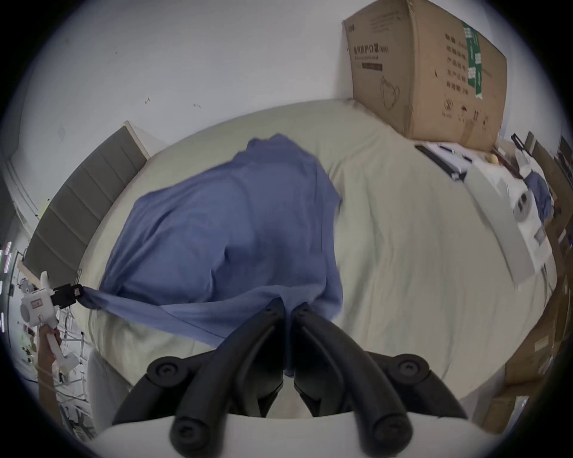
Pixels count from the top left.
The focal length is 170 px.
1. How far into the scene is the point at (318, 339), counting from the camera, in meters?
I'd estimate 0.064 meters.
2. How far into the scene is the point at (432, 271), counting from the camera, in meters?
I'd estimate 0.175 meters.
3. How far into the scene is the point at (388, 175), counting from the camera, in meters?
I'd estimate 0.297 meters.
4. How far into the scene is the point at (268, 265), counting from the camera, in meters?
I'd estimate 0.226 meters.
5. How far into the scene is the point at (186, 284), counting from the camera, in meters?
I'd estimate 0.232 meters.
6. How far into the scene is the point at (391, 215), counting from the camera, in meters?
I'd estimate 0.241 meters.
